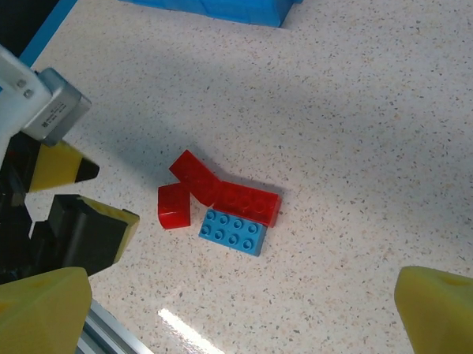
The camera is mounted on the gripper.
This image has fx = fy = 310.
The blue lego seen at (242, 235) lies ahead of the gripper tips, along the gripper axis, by 7.0 in.
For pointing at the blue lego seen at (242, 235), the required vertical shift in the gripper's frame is down.
